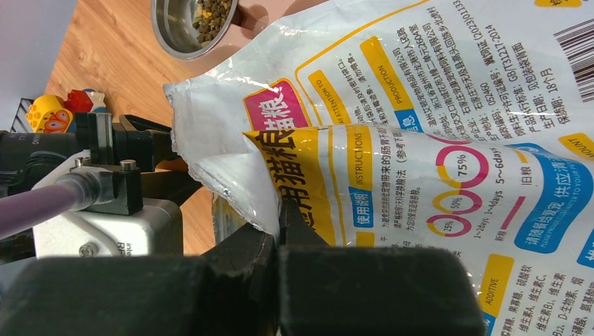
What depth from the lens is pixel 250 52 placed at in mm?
158

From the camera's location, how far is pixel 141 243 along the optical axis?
103 millimetres

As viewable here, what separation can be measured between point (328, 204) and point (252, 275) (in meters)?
0.082

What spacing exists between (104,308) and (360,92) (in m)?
0.136

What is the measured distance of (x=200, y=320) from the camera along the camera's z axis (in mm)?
39

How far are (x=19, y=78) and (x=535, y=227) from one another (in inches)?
32.19

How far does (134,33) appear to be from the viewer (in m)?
0.462

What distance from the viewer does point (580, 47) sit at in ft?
0.398

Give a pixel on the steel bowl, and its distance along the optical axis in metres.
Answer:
(165,28), 0.378 metres

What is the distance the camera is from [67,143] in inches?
6.21

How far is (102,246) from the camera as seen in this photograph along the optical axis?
102 mm

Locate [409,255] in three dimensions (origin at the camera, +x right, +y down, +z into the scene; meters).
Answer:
(0.013, 0.010, 0.034)

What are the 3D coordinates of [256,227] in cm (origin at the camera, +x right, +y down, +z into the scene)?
(-1.3, 2.1, 10.2)

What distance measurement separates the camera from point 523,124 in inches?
5.18

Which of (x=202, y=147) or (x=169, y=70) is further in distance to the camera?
(x=169, y=70)

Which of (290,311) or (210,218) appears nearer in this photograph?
(290,311)

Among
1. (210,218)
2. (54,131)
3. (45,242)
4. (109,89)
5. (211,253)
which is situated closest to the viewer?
(211,253)

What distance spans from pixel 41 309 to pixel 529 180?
5.73 inches
